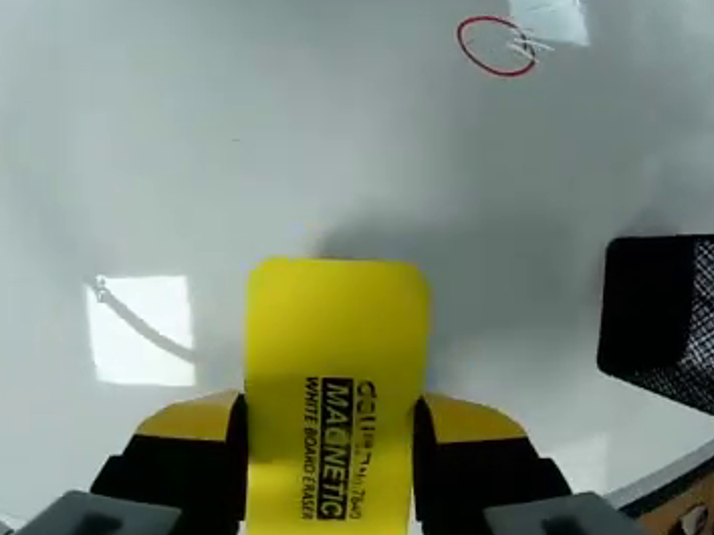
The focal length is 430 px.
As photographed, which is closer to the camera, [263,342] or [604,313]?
[263,342]

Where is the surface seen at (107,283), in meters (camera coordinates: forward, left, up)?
(0.164, 0.109, -0.010)

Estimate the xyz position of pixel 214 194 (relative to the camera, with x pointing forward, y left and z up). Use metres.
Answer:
(0.167, 0.059, 0.029)

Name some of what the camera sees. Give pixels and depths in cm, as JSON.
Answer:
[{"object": "yellow eraser", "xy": [335, 340], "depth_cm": 11.0}]

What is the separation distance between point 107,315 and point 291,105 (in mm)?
123

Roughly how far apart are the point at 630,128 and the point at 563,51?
0.057m

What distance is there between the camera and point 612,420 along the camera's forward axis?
0.198 m

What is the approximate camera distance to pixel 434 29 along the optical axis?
6.86 inches

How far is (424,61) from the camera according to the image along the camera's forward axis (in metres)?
0.174

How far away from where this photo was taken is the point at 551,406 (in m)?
0.192

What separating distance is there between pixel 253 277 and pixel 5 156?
0.535ft

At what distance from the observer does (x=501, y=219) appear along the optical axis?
182mm

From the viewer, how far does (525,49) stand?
0.180 meters

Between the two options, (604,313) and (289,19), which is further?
(604,313)

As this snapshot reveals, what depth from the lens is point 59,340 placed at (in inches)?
6.39

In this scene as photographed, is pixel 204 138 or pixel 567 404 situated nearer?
pixel 204 138

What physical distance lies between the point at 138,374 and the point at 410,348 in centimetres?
12.6

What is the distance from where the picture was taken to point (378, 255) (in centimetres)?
17.7
